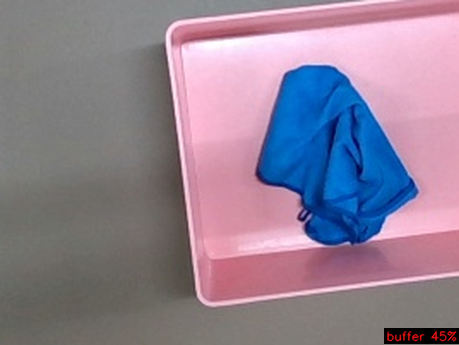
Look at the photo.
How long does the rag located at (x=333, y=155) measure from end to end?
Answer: about 153 millimetres
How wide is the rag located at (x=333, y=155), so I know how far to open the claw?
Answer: about 103 millimetres
